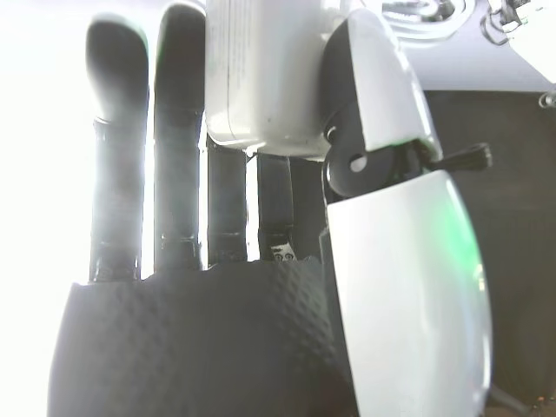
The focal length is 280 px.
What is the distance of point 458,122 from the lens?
0.627 meters

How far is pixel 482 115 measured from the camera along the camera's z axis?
0.623 metres

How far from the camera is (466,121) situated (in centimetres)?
62.6

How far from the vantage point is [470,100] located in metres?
0.626

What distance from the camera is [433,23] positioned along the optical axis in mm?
248

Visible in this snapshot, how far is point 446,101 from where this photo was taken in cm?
63.4
